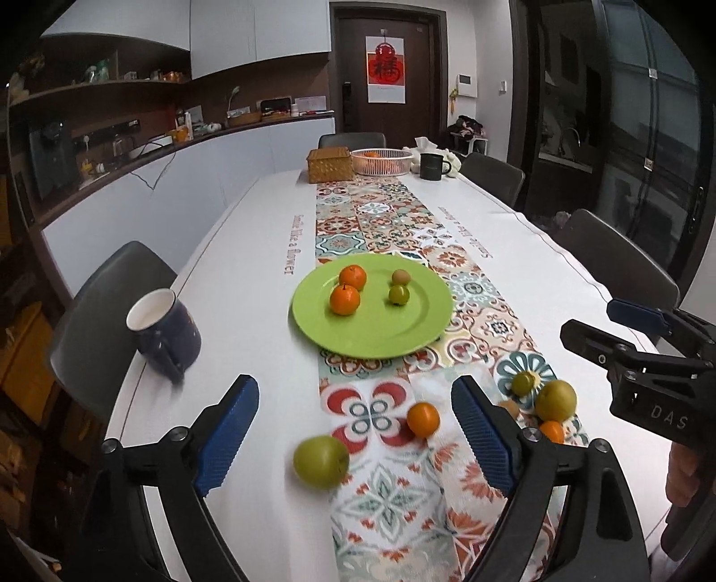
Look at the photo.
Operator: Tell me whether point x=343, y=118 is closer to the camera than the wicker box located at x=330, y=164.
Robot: no
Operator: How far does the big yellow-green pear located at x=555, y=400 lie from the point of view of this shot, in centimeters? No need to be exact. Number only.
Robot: 21
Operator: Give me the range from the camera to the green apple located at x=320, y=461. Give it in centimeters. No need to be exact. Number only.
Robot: 19
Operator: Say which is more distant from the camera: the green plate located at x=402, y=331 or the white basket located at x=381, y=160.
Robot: white basket
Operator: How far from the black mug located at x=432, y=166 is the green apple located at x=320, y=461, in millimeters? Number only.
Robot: 985
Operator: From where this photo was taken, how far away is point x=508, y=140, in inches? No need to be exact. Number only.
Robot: 60
